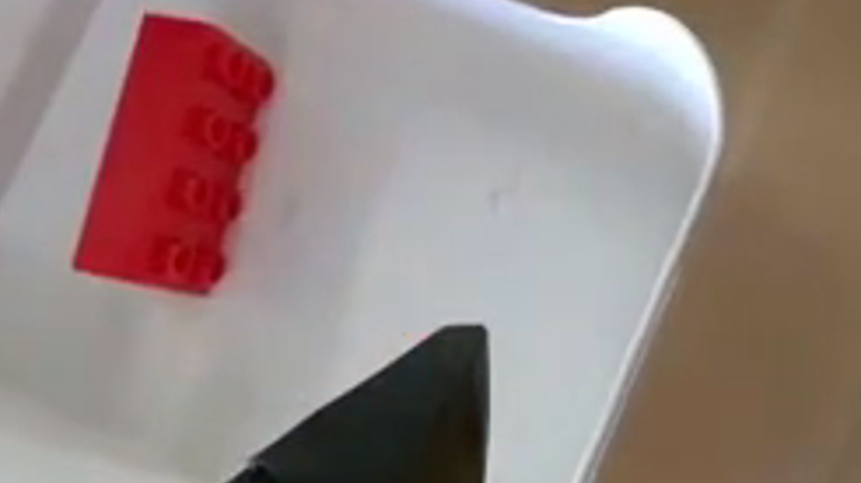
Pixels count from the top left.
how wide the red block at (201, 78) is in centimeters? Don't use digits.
three centimetres
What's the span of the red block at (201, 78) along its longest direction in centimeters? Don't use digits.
six centimetres
